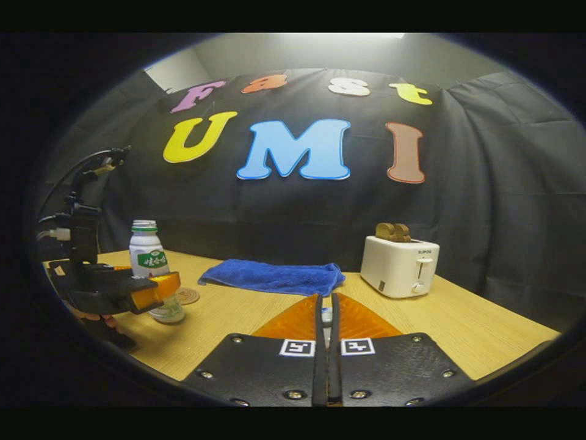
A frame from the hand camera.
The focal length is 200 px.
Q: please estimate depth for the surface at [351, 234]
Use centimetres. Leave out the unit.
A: 61.7
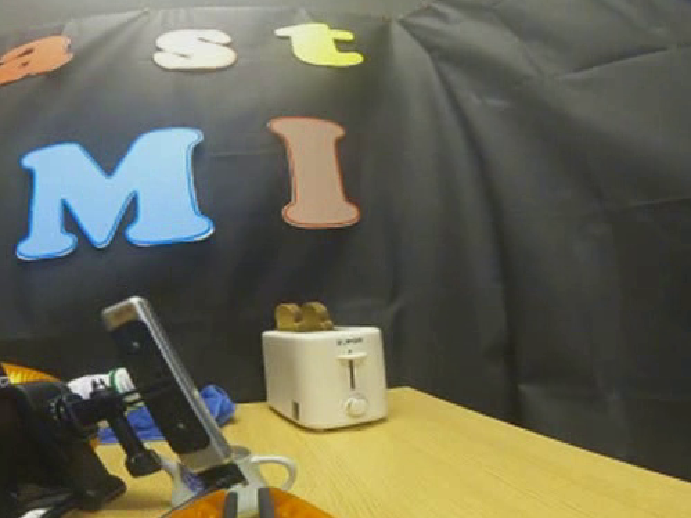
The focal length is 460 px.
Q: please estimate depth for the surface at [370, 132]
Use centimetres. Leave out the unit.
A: 94.2
